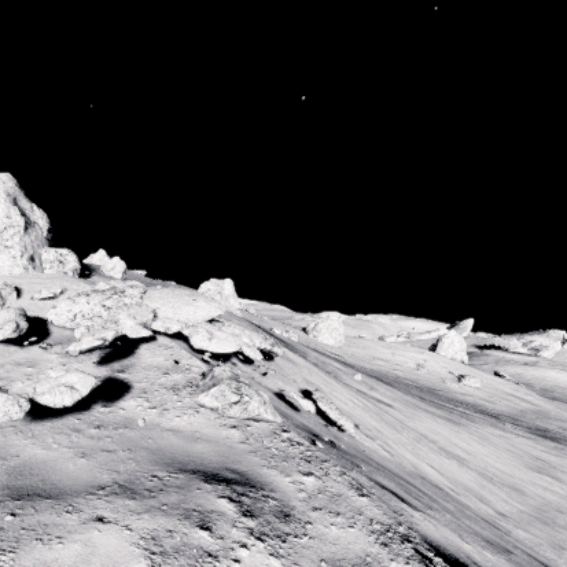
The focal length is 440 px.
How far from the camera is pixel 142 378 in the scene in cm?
611

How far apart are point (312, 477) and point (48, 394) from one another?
2.73 m

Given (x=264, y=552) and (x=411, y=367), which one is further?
(x=411, y=367)

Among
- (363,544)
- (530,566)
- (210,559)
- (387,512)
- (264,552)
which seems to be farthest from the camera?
(530,566)

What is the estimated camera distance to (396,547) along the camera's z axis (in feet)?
13.7

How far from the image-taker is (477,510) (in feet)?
31.0

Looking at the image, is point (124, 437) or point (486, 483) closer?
point (124, 437)

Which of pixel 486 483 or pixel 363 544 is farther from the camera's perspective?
pixel 486 483

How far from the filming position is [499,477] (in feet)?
46.0

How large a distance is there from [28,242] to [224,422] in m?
7.65

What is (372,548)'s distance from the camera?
13.2 feet

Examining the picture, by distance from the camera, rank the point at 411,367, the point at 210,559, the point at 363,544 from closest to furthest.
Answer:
1. the point at 210,559
2. the point at 363,544
3. the point at 411,367

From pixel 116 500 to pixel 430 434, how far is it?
13.5 meters

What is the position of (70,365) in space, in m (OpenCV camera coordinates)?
(-3.20, 1.24, 6.17)

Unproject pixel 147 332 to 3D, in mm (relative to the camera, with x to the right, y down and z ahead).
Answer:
(-2094, 763, 6429)

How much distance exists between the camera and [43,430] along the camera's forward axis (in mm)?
4421

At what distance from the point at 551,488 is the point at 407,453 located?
839 cm

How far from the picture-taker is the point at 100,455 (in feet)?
13.5

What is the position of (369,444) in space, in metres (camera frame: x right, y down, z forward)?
(1.69, 3.34, 9.48)

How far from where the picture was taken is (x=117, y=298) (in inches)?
299

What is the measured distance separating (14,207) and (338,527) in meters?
9.94

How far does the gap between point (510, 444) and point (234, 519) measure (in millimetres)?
20506

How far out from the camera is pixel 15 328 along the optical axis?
5726mm
